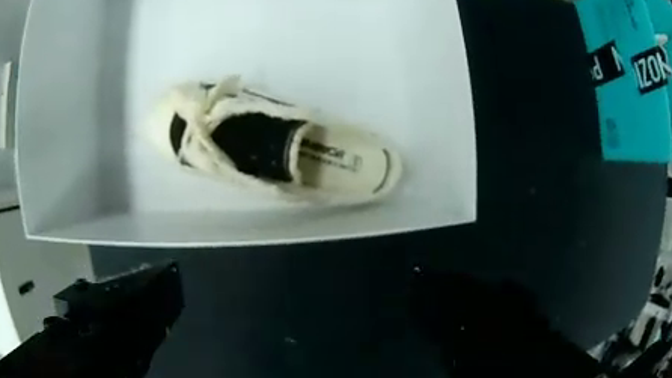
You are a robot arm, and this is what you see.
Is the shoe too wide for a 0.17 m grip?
No.
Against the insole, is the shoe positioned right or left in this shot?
left
